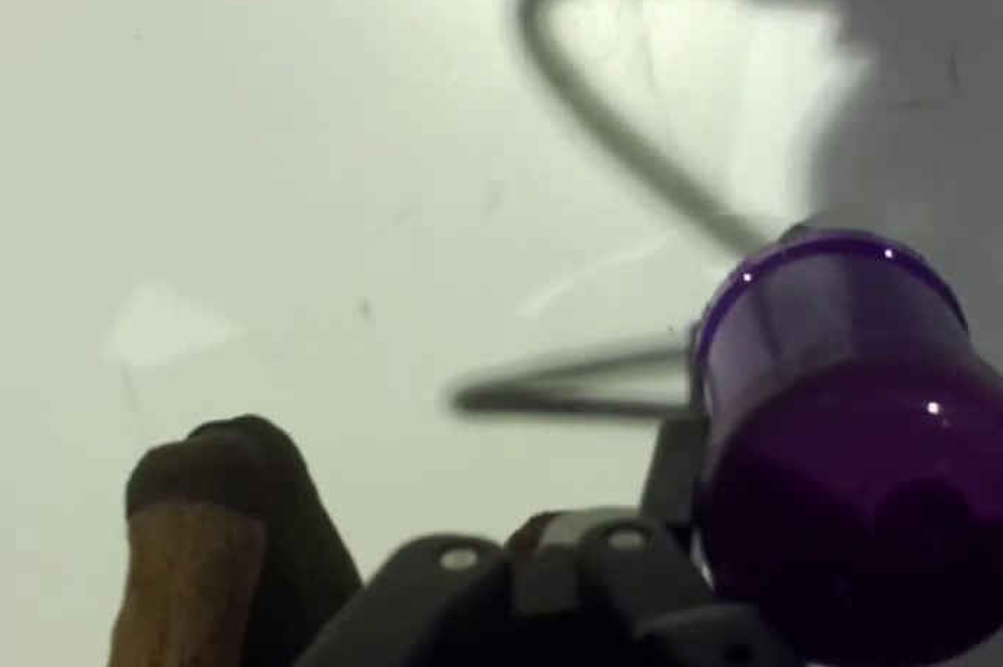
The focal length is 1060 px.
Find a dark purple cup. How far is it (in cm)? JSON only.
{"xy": [878, 506], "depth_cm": 13.2}
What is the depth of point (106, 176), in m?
0.231
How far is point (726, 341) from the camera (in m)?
0.167
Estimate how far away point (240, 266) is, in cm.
23.3
